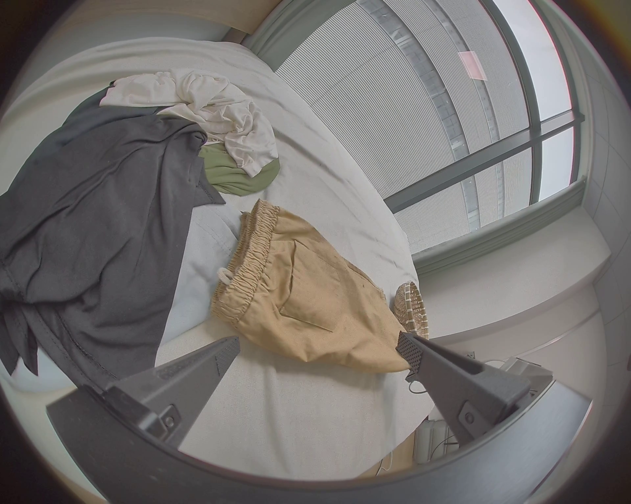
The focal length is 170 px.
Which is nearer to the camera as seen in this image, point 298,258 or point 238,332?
point 238,332

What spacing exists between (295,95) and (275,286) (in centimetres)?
99.2

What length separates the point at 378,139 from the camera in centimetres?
102.7

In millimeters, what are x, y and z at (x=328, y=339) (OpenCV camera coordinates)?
(19, 121, 219)

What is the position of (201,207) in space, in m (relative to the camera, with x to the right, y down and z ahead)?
(-0.131, -0.051, 0.171)

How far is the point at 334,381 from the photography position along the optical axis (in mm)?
260

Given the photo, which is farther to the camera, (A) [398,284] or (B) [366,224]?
(A) [398,284]

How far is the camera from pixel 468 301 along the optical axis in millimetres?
1398

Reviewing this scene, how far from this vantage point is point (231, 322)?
0.500 feet

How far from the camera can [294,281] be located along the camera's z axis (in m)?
0.216

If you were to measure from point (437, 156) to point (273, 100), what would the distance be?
4.164 feet

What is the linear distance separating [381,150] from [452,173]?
62.1 cm

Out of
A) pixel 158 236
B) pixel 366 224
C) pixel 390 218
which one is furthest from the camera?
pixel 390 218

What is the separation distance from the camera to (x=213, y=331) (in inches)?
6.40

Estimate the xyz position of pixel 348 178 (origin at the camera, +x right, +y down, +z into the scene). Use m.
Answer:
(0.148, -0.329, 0.712)

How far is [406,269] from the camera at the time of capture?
971 mm

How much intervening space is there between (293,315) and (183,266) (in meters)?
0.136

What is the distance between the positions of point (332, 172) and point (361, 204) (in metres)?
0.210

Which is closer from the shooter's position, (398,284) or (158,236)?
(158,236)

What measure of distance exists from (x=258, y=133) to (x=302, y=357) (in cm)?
37.1

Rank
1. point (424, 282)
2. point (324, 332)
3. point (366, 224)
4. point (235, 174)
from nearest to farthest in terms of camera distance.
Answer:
point (324, 332) → point (235, 174) → point (366, 224) → point (424, 282)

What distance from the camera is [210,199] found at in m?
0.183

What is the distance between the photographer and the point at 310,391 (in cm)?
21.9
